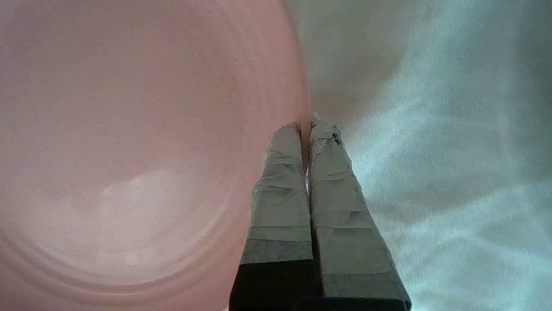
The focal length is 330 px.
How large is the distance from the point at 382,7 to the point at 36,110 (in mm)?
171

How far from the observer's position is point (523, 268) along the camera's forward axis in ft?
0.458

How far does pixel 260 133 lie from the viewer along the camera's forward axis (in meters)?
0.148

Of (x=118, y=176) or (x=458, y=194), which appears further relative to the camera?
(x=118, y=176)

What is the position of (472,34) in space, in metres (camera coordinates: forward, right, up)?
(0.127, 0.077, 0.047)

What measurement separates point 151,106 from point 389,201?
12.2 centimetres

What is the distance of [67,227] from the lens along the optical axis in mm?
178

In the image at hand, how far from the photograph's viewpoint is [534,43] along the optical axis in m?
0.122

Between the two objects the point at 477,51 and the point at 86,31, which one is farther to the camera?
the point at 86,31

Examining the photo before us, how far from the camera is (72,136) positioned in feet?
0.552

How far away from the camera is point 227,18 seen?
14.1cm

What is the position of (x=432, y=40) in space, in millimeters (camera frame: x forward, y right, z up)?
(131, 63, 46)

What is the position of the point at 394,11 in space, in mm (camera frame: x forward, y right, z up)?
(132, 48, 58)

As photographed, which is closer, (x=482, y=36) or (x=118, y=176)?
(x=482, y=36)

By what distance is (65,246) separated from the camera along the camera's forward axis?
0.584 ft

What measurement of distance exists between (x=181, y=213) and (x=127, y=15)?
0.098 meters

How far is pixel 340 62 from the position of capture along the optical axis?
14.1cm

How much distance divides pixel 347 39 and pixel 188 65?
0.238ft

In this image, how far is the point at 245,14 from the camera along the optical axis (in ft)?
0.451

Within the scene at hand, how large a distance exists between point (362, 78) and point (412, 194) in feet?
0.186

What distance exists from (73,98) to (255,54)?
96 millimetres
